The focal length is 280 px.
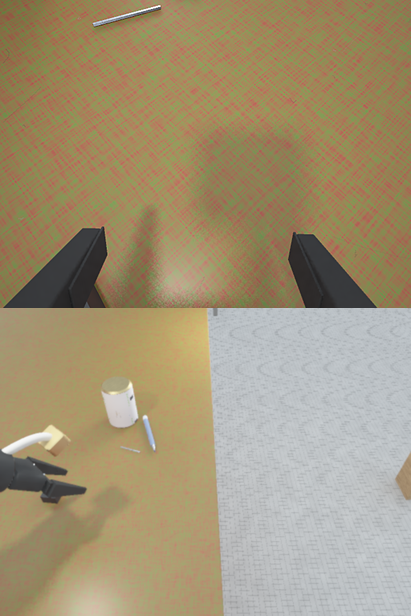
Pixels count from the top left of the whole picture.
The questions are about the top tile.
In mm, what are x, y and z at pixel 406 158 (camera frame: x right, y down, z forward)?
(131, 3, 182)

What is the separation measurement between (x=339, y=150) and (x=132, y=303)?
154 mm

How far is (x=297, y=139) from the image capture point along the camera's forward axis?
18.5 centimetres

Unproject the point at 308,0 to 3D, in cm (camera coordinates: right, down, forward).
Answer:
(8.4, -12.4, 22.6)

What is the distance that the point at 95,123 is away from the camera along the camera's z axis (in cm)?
18.7

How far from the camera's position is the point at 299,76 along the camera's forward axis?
0.20m

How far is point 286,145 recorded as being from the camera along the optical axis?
0.603 feet

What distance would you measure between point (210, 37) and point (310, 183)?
0.421 feet

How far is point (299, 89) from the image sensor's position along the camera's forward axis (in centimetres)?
19.8

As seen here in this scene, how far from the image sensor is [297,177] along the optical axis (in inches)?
6.96

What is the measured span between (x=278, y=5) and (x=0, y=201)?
23.9 cm

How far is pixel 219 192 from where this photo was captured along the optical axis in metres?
0.17

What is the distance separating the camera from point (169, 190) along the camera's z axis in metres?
0.17

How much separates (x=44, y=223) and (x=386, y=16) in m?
0.29

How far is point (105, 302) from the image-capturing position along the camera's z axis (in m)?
0.15

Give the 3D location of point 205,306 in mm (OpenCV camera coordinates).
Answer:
(0, 82, 153)
